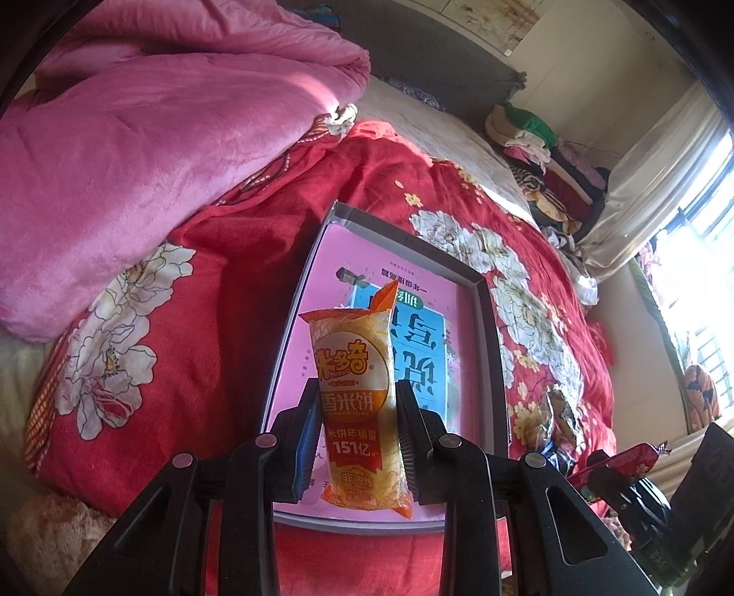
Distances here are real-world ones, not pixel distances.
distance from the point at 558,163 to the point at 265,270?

Approx. 193.2cm

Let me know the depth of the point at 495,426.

Approx. 25.3cm

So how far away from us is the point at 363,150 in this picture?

Approx. 44.7cm

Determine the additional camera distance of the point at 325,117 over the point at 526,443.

Approx. 16.1cm

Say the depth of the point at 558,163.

Approx. 128.8cm

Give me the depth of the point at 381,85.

Approx. 112.2cm

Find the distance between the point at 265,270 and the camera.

Approx. 24.4cm

